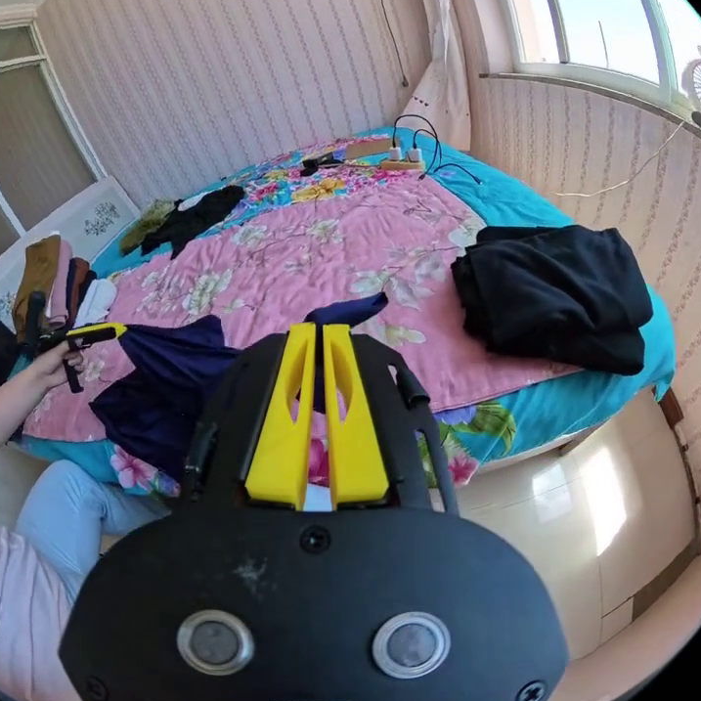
[request] What depth does the camera see pixel (465, 185) at, in centimeters? Answer in JSON.
[reply] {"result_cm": 72.7}
[request] Could you estimate how far pixel (105, 318) is from the camera, in centimeters? Answer in JSON.
[reply] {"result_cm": 73.8}
[request] what depth is pixel (454, 225) at
Measure in centimeters. Answer in JSON.
[reply] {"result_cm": 60.2}
[request] What depth does the camera see pixel (515, 296) at, in centimeters? Answer in JSON.
[reply] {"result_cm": 34.6}
[request] Which of these two is further from the camera: pixel (161, 191), pixel (527, 218)? Answer in JSON.
[reply] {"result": "pixel (161, 191)"}
[request] Pixel (447, 181) — depth, in centimeters? Answer in JSON.
[reply] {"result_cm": 77.5}
[request] Distance, pixel (515, 296) to pixel (527, 218), in centimeters? Answer in JSON.
[reply] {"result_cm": 38.3}
